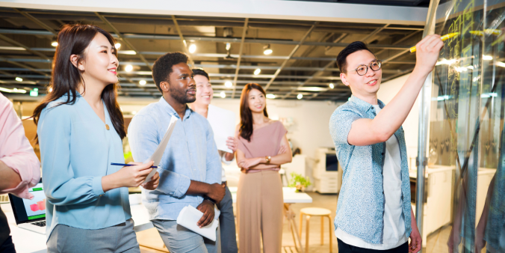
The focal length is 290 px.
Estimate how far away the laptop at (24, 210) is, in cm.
182.6
